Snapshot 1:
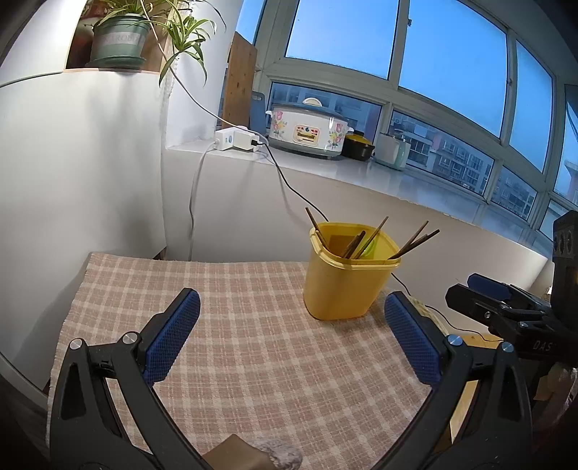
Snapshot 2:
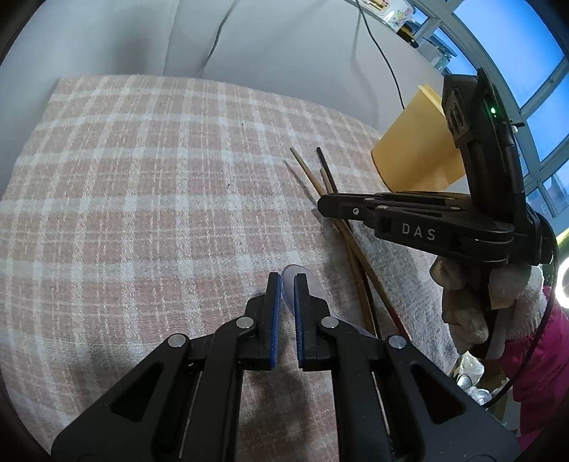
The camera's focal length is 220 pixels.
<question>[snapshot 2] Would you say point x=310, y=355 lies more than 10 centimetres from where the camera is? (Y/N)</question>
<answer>N.</answer>
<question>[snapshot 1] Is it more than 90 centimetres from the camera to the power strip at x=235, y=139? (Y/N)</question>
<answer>N.</answer>
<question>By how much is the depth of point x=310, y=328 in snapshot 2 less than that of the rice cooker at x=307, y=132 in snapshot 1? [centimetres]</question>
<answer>54.3 centimetres.</answer>
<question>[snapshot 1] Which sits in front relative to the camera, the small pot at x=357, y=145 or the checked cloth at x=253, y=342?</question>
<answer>The checked cloth.</answer>
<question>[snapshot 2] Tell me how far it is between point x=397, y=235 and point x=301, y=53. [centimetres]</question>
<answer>Approx. 41.1 centimetres.</answer>
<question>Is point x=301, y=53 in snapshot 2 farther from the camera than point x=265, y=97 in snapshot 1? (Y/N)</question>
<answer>N.</answer>
